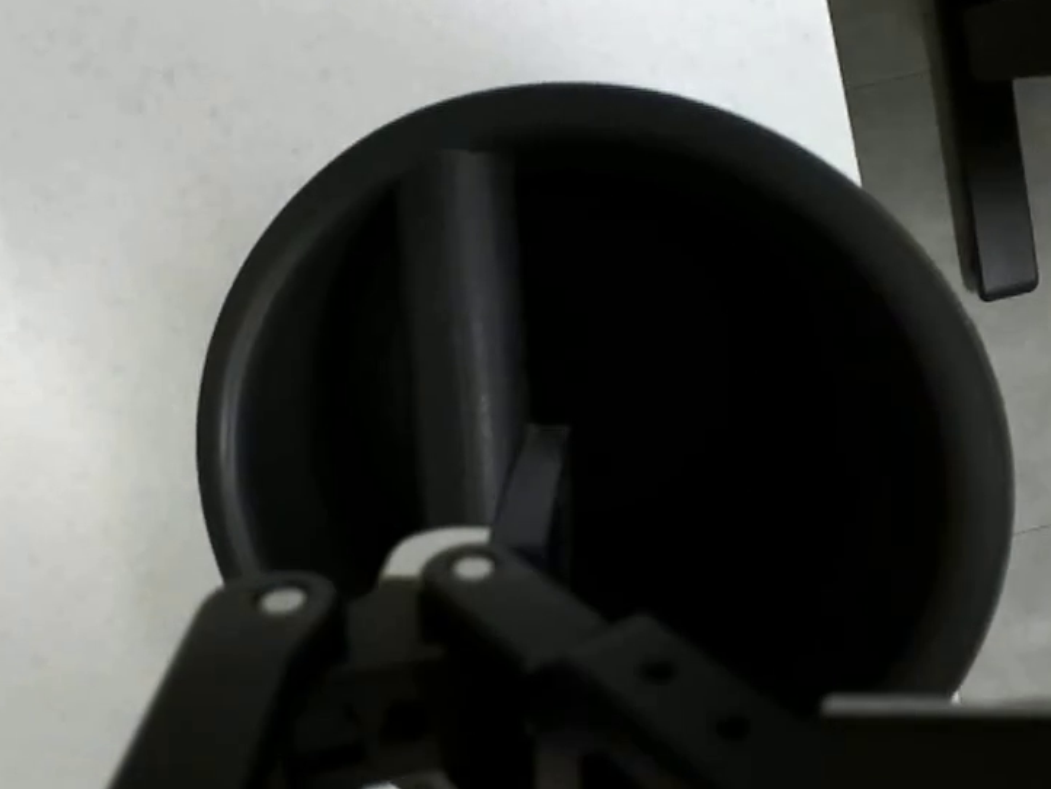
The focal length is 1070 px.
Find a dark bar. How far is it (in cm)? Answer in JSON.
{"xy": [462, 335], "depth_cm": 22.7}
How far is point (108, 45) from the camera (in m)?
0.349
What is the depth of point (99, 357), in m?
0.372
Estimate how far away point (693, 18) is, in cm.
36.1
